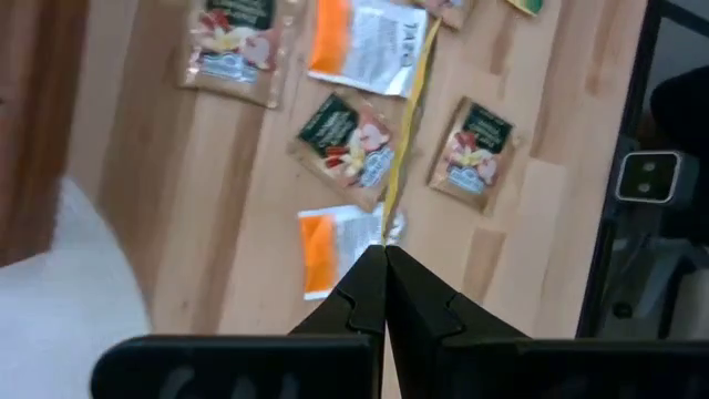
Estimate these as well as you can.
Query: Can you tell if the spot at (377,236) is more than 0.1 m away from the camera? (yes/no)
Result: Yes.
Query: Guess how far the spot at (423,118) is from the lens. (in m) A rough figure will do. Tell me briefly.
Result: The spot at (423,118) sits 0.28 m from the camera.
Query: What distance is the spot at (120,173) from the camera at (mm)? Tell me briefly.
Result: From where the picture was taken, the spot at (120,173) is about 220 mm away.
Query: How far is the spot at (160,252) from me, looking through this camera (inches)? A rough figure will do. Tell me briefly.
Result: The spot at (160,252) sits 9 in from the camera.
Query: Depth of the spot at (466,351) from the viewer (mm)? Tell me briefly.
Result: The distance between the lens and the spot at (466,351) is 50 mm.
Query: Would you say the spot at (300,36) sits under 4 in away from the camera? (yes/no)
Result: No.
